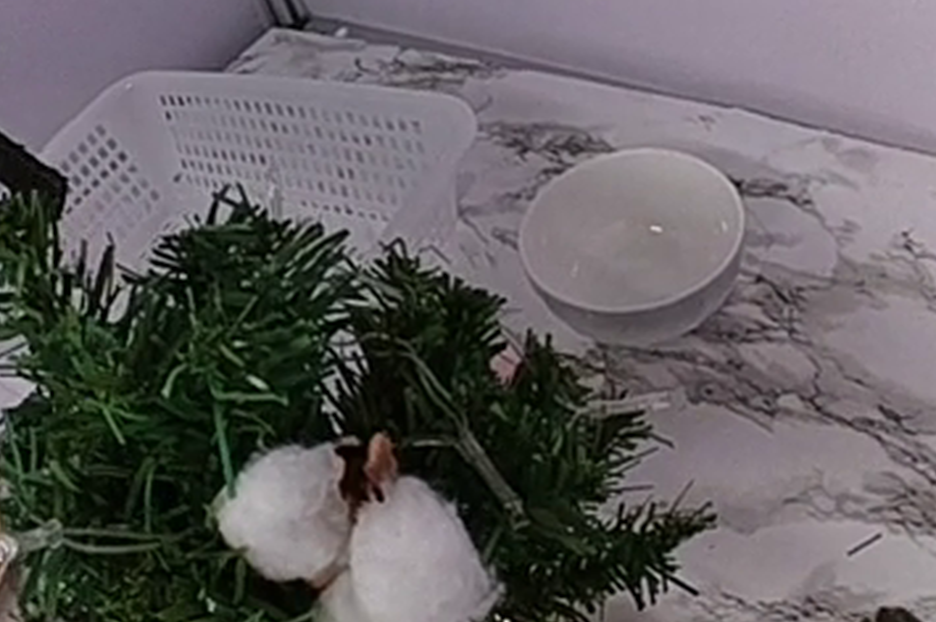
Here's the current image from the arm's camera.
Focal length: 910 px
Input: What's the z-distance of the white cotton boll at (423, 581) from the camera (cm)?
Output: That's 16 cm.
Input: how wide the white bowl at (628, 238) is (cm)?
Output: It's about 12 cm across.
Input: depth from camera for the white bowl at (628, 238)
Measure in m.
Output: 0.51 m or so.
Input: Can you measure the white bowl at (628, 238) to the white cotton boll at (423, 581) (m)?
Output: ~0.36 m
